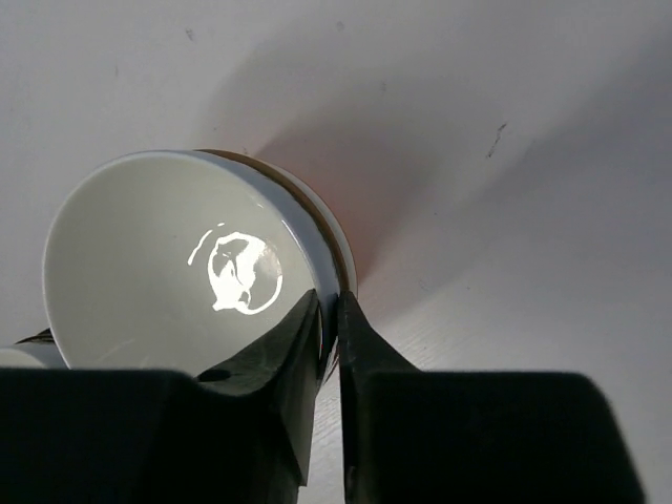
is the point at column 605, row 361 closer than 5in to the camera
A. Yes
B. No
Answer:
B
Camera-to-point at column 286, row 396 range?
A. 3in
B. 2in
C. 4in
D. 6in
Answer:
A
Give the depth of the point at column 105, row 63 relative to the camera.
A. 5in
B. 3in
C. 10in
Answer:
C
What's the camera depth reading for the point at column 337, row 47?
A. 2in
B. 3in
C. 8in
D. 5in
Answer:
C
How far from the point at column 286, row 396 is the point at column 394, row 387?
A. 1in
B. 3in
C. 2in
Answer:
C
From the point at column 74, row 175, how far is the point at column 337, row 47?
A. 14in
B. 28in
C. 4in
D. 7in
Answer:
D
